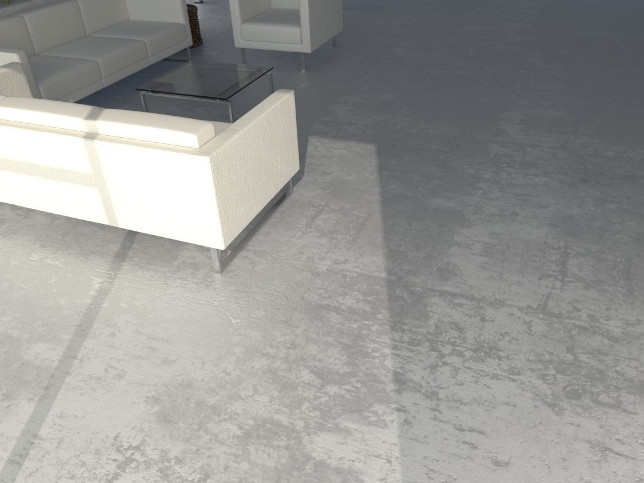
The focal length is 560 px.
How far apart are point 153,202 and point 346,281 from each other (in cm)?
90

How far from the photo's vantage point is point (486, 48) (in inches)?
206

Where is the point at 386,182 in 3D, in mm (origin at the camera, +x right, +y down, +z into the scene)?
(365, -336, 3154)

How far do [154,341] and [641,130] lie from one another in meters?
3.24

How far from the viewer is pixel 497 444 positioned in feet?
5.67

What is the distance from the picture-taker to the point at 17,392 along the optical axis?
1.99 metres

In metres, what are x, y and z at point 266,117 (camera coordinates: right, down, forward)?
(-0.25, -0.56, 2.52)

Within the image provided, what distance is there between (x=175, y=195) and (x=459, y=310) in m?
1.25

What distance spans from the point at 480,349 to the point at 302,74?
3.39 metres

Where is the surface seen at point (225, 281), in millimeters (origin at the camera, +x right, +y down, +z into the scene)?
(-426, 176, 2463)

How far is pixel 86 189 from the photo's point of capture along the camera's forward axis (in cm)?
252

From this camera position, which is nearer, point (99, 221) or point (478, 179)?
point (99, 221)

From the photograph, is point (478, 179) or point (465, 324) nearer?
point (465, 324)

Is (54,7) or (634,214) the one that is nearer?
(634,214)

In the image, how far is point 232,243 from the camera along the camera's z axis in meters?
2.71

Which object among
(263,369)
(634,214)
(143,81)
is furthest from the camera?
(143,81)

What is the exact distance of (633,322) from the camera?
2143mm

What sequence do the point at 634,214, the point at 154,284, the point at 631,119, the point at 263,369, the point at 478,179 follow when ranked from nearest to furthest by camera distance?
the point at 263,369 < the point at 154,284 < the point at 634,214 < the point at 478,179 < the point at 631,119

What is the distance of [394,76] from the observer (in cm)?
466

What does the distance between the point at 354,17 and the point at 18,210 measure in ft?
15.2

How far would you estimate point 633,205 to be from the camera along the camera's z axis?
9.31 feet

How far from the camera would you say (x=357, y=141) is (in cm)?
363

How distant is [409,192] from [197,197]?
126 cm
